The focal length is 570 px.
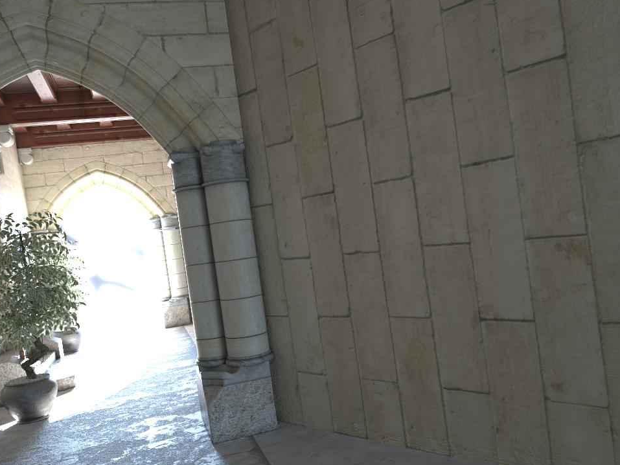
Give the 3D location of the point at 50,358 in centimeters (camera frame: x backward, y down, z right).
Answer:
(-612, 136, -282)

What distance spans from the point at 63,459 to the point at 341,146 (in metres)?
2.47

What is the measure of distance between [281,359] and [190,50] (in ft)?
6.30

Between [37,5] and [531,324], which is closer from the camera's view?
[531,324]

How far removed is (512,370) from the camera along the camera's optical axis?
8.07 feet

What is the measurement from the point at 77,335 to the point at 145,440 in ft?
14.9

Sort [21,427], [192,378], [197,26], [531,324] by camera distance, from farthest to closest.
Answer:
[192,378] > [21,427] > [197,26] > [531,324]

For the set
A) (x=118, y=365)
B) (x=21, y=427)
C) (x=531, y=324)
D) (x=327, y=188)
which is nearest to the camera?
(x=531, y=324)

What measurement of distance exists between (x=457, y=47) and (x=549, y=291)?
1.10 m

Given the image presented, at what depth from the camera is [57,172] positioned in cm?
853

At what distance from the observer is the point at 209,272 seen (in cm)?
350

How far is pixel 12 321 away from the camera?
14.8ft

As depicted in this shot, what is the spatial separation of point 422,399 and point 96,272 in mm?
8784

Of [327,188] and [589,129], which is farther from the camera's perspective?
[327,188]

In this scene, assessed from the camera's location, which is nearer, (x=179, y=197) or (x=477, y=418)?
(x=477, y=418)

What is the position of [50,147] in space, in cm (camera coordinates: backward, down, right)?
(-849, -125, -383)

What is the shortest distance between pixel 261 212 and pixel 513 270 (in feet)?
5.28

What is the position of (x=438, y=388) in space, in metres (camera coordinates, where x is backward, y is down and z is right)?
(-2.73, 0.75, 0.62)

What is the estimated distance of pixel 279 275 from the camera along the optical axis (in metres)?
3.45

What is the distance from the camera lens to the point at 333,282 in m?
3.14

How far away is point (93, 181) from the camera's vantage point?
8822 millimetres

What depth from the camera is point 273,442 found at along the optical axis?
321 centimetres

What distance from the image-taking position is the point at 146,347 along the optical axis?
723 cm
